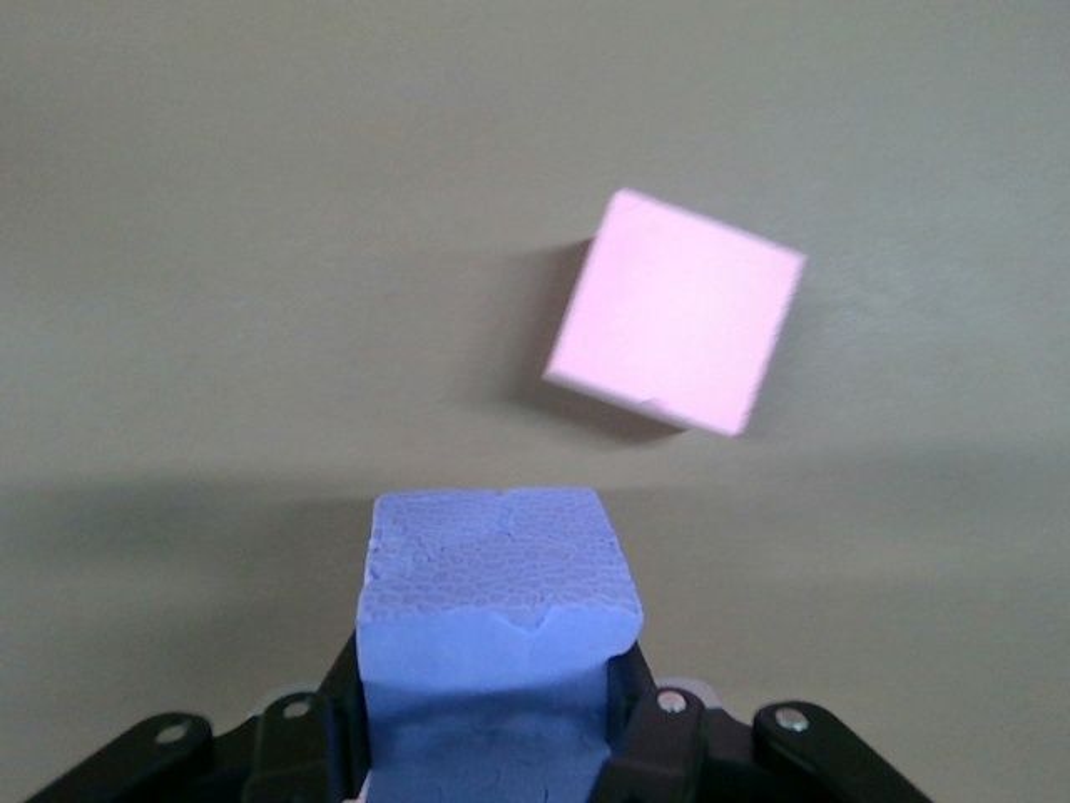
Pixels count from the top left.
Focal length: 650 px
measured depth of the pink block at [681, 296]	0.198m.
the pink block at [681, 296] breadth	0.063m.
